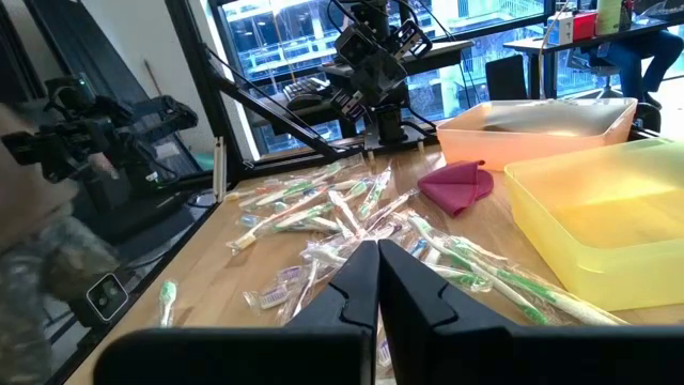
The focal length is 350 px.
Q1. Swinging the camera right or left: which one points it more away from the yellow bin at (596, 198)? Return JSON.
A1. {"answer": "left"}

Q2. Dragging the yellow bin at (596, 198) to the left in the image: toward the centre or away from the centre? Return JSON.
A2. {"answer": "toward the centre"}

